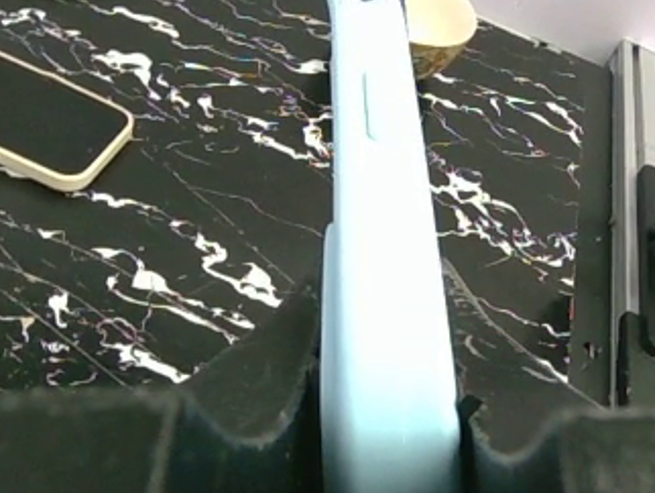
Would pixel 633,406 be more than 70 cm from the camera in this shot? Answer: No
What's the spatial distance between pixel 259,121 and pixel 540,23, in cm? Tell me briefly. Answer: It comes to 40 cm.
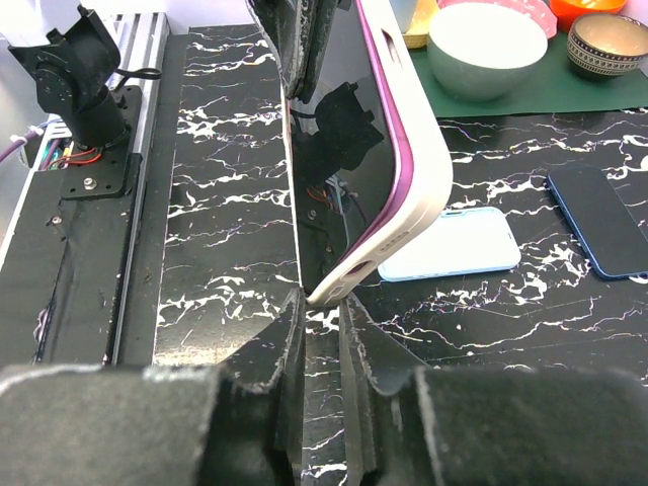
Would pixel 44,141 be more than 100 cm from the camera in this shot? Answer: No
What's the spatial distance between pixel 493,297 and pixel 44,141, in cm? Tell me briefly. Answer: It comes to 58 cm.
